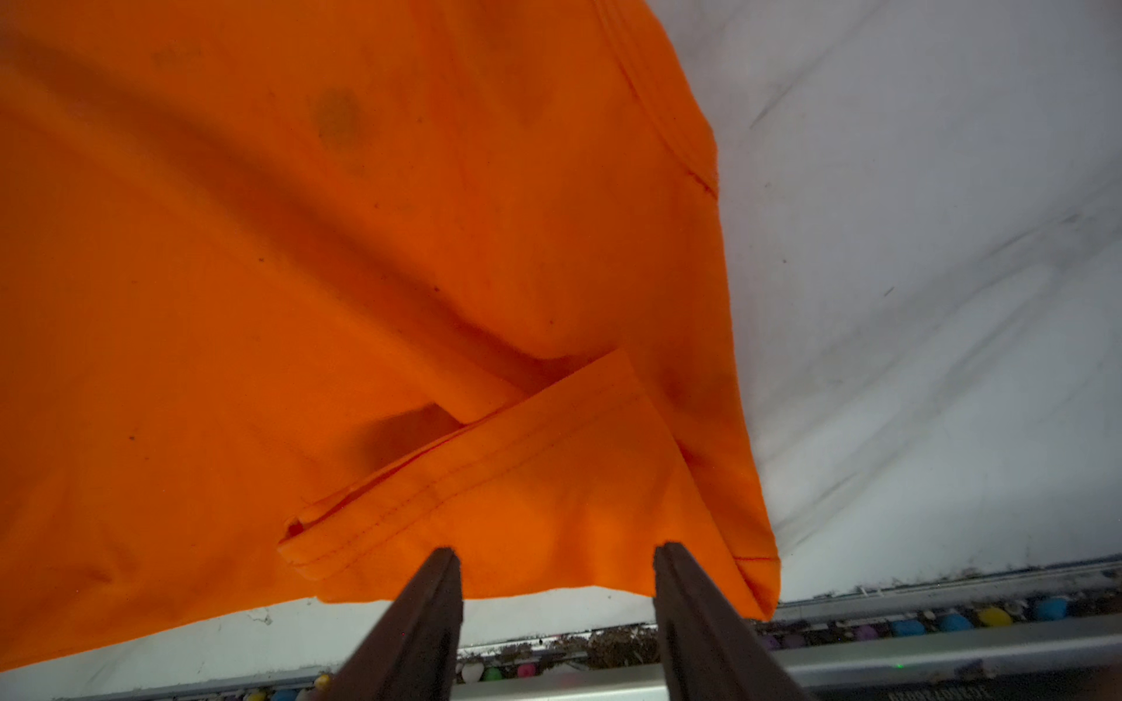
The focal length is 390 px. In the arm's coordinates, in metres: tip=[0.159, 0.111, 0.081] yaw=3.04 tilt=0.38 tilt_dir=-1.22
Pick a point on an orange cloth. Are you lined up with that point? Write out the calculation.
Orange cloth: at (364, 295)
Where the gripper would land: (581, 471)
Error right in the picture ≈ -0.085 m
Error up in the picture ≈ 0.060 m
Picture right, in the arm's axes = (cos(yaw), sin(yaw)) = (cos(3.04), sin(3.04)) = (-0.995, 0.101)
Picture up, in the arm's axes = (-sin(yaw), cos(yaw)) = (-0.101, -0.995)
Move = error right × picture right + error up × picture up = -0.085 × (-0.995, 0.101) + 0.060 × (-0.101, -0.995) = (0.079, -0.068) m
New position = tip + move = (0.159, 0.111) + (0.079, -0.068) = (0.238, 0.043) m
Length of the move = √(0.079² + (-0.068)²) = 0.104 m
Lined up (within 0.02 m)? 0.104 ≥ 0.02, so no
